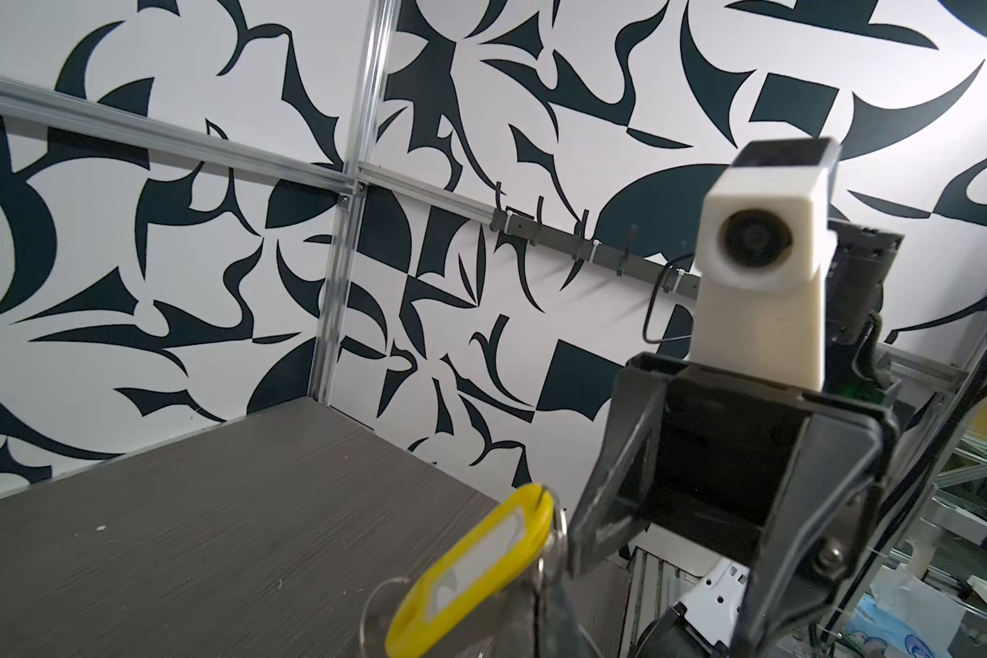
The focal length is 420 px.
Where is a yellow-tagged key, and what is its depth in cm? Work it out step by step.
Location: (499, 548)
Opposite edges: (385, 652), (553, 499)
Span in pixels = √((553 − 385)² + (652 − 499)²) = 227 px
True span ≈ 5.4 cm
Depth = focal length × true span ÷ span in pixels = 420 × 5.4 ÷ 227 = 10.0 cm
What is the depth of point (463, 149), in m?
0.758
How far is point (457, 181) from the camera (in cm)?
77.0
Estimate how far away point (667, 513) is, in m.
0.185
